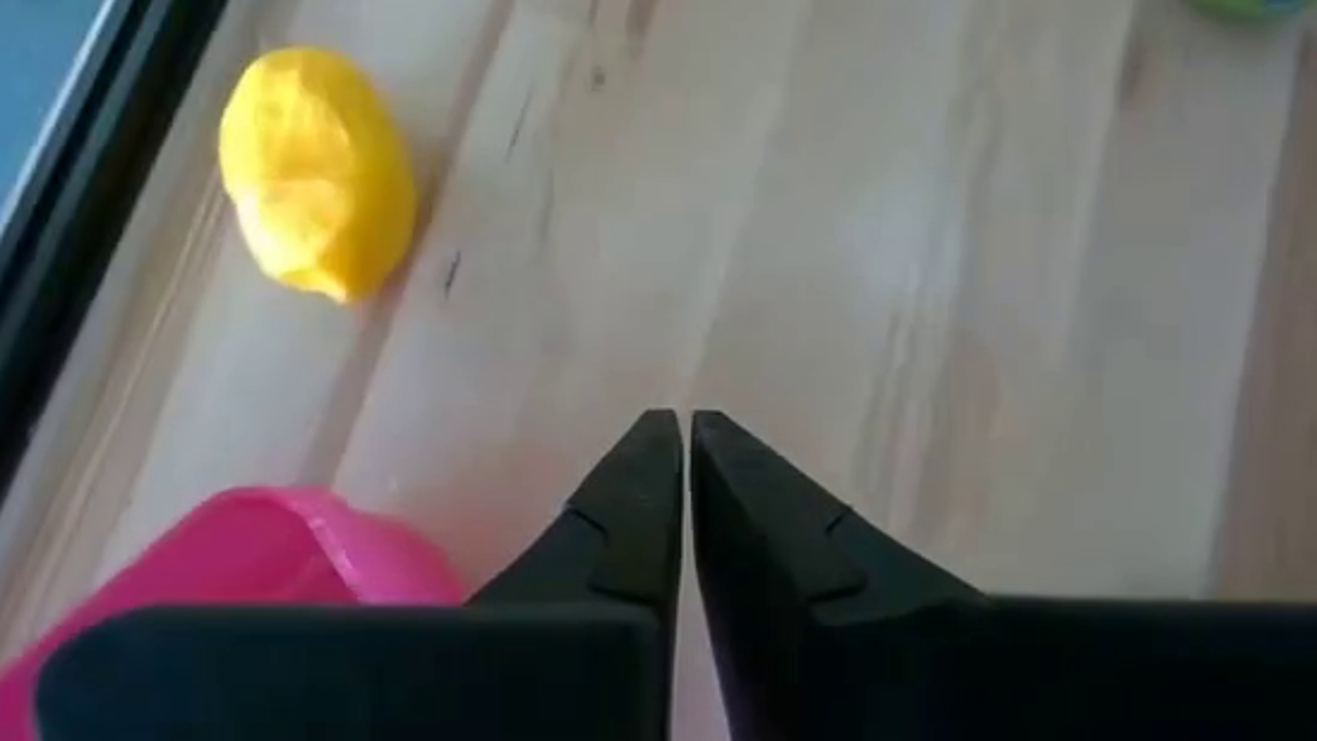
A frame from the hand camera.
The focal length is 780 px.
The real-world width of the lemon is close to 4.5cm.
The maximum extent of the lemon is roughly 6.8cm.
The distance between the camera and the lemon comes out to 19.0cm.
